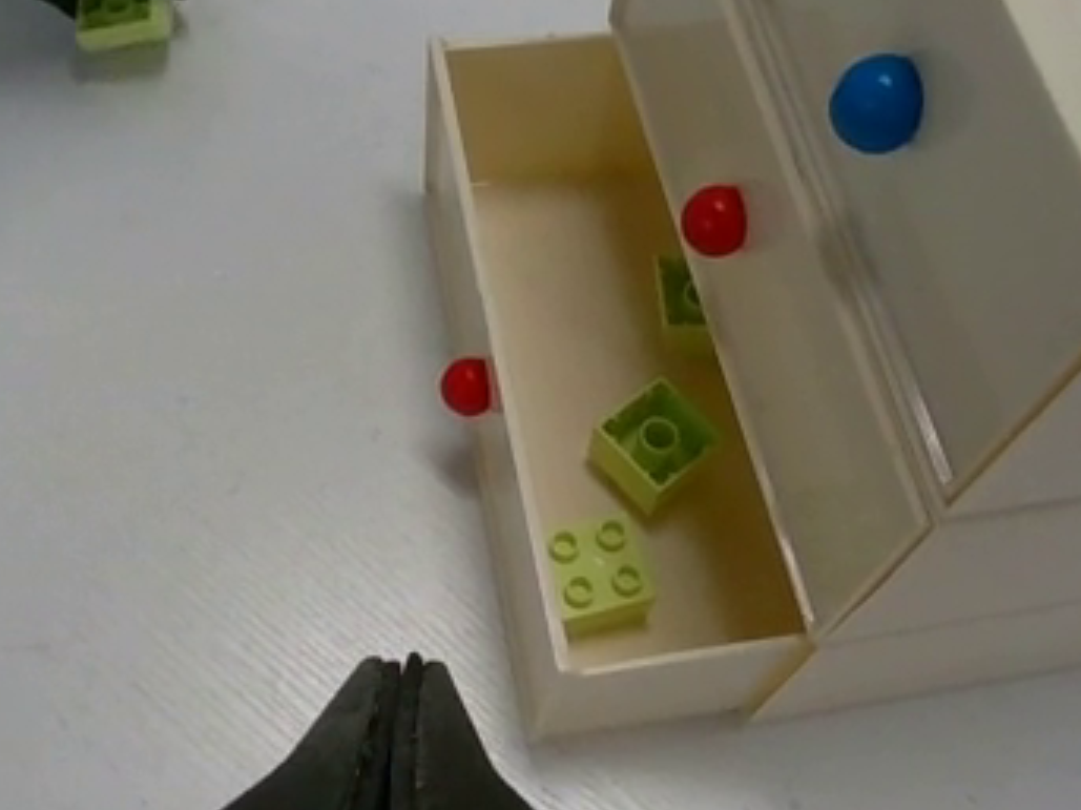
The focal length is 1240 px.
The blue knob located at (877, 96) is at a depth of 24.1 cm.
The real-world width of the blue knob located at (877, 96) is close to 1.7 cm.
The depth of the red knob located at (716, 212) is 32.8 cm.
